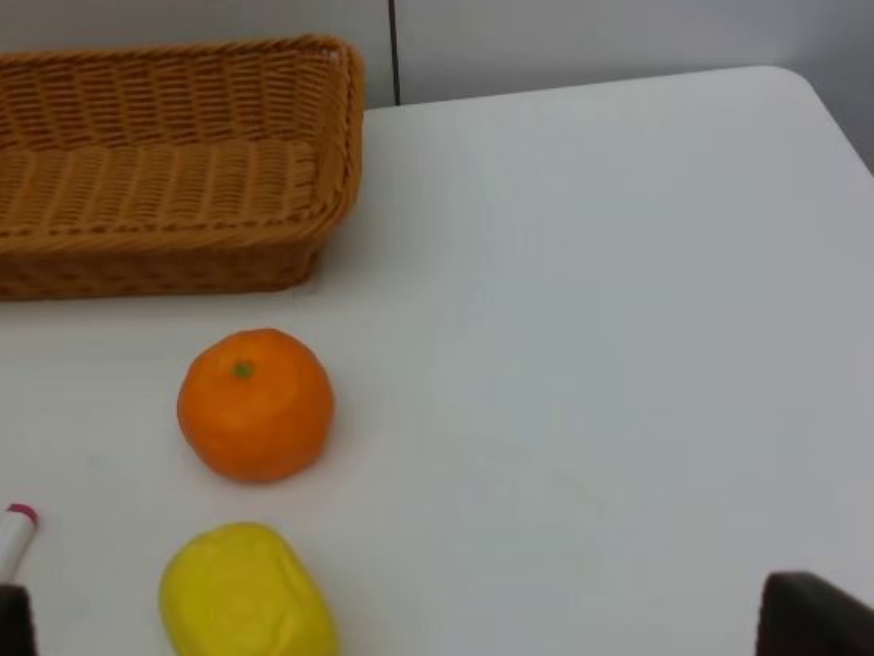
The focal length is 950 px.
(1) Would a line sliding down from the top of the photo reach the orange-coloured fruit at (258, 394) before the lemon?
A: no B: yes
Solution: B
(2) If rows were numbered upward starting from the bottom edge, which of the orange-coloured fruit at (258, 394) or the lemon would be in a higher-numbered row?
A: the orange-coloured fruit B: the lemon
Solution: A
